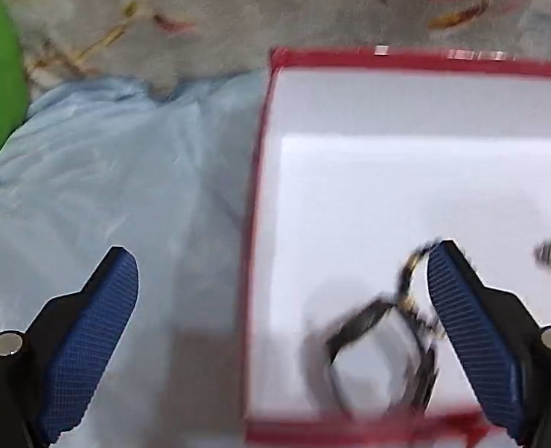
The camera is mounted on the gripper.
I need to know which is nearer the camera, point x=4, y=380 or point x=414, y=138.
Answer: Point x=4, y=380.
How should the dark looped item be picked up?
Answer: Gently pinch its band
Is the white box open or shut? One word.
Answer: Open
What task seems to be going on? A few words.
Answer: Picking or placing small accessories
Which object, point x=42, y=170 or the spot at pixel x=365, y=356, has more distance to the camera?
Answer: Point x=42, y=170.
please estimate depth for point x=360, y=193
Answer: Around 13.6 in.
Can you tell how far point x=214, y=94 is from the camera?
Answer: Around 16.3 in.
